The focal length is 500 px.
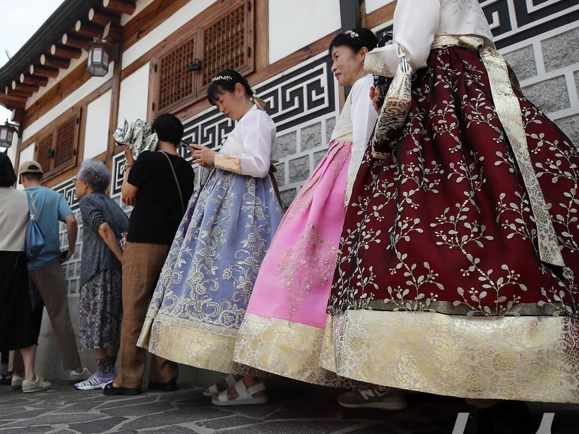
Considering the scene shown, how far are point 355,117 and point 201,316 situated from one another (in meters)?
1.20

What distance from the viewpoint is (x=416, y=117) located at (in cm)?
175

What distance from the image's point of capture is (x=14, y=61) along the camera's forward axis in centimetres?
707

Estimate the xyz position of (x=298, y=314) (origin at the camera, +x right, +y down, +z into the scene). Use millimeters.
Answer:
(33, 396, 2081)

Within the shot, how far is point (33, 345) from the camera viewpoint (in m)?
3.67

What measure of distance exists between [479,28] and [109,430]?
7.20 feet

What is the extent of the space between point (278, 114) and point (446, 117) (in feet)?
7.56

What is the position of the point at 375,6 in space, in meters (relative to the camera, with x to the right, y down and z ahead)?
(0.59, -1.45, 3.49)

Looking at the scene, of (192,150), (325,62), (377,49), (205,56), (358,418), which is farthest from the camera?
(205,56)

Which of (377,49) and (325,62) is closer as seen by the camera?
(377,49)

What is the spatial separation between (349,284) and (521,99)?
0.86 meters

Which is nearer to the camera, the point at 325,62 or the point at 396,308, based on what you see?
the point at 396,308

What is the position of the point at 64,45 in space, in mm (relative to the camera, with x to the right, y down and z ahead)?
(-3017, -2292, 6424)

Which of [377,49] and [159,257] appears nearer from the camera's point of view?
[377,49]

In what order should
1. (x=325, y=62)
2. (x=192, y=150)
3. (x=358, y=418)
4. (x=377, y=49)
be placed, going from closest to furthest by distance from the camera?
(x=377, y=49), (x=358, y=418), (x=192, y=150), (x=325, y=62)

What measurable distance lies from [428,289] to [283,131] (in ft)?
8.45

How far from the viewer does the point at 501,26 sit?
2.87 meters

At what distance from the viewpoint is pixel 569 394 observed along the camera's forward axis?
1.30 m

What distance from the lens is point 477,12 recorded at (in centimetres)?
194

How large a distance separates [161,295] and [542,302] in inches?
74.9

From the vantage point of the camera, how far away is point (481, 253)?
1435 millimetres

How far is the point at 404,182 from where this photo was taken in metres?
1.63

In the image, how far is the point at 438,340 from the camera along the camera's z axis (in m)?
1.37
